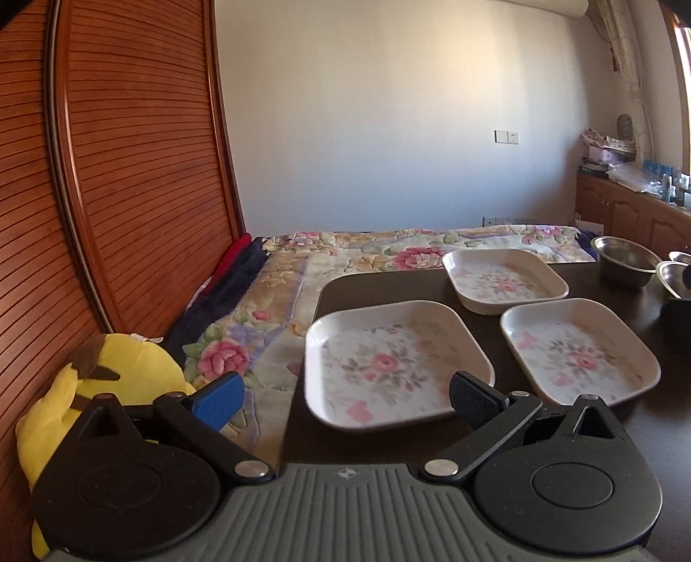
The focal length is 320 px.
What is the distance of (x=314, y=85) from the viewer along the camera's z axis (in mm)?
1680

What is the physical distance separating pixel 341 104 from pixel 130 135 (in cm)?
151.8

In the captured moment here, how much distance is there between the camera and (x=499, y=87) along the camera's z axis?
5.125 feet

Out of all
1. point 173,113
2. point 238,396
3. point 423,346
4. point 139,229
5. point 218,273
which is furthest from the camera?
point 218,273

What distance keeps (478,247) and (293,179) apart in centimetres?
133.6

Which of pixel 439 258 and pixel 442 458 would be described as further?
pixel 439 258

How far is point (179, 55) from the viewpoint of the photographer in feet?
2.190

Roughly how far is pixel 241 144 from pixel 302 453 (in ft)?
7.068

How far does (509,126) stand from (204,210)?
188.0cm

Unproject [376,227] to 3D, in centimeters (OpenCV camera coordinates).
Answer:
(18.5, -48.3, 211.2)

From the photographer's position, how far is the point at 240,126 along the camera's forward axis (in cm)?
183.2

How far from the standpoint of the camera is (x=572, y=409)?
0.079m

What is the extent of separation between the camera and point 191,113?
806mm

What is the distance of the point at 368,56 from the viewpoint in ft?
5.137

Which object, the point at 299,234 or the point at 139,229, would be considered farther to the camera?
the point at 299,234

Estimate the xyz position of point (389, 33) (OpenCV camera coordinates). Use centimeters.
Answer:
(24.9, -164.3, 147.2)

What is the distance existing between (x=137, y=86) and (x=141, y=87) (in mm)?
16

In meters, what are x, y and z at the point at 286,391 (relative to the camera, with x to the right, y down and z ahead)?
(-0.121, 0.178, 0.596)

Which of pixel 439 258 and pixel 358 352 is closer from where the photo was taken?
pixel 358 352

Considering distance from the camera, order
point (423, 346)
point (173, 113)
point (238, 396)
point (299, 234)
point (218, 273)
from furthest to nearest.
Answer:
point (299, 234) → point (218, 273) → point (173, 113) → point (423, 346) → point (238, 396)

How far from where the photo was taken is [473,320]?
1.067 ft

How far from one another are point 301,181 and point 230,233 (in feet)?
3.350

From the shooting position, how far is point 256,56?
1.583 metres
